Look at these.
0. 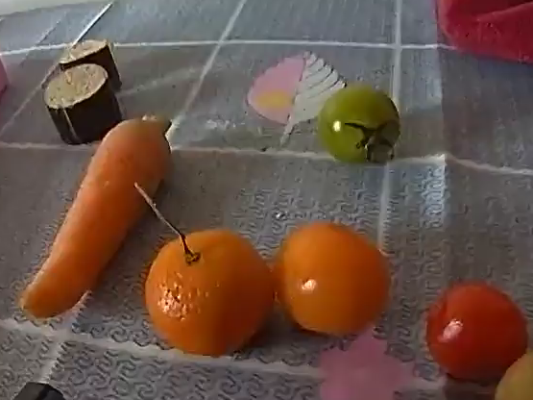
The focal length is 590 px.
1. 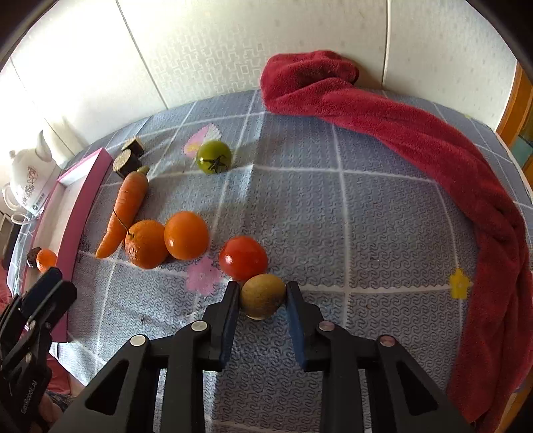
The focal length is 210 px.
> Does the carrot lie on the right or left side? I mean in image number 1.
Left
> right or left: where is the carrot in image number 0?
Left
